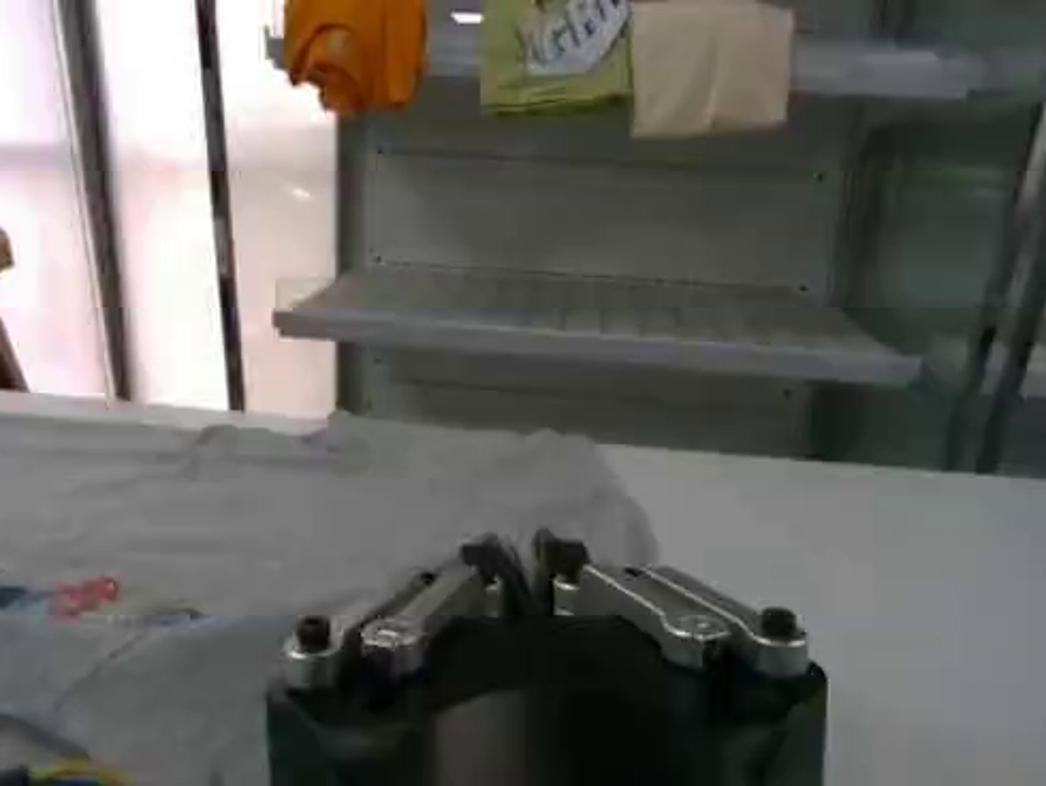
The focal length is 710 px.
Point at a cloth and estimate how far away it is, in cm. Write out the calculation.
Pixel: (707, 45)
Opposite edges: (632, 68), (788, 68)
Size in pixels = 788 − 632 = 156 px
True size ≈ 18.9 cm
Distance from the camera = focal length × true size / size in pixels = 710 × 18.9 / 156 = 86.0 cm
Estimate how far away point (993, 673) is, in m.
0.28
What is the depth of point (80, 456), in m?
0.43
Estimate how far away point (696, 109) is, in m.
0.88
